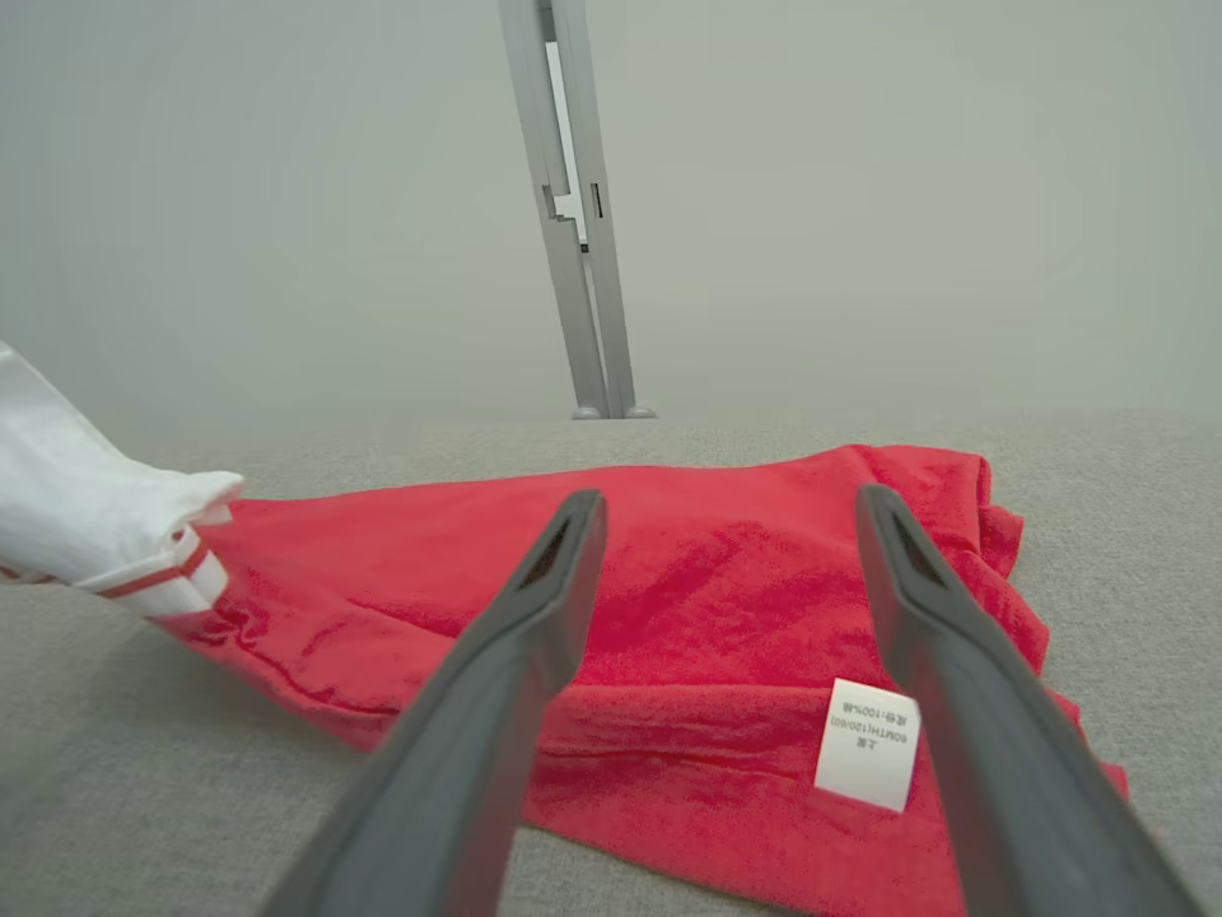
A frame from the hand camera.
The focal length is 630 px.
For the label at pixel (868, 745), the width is 3 cm.
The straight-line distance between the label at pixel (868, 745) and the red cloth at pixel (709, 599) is 8 cm.
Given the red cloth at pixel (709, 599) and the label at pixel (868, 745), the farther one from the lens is the red cloth.
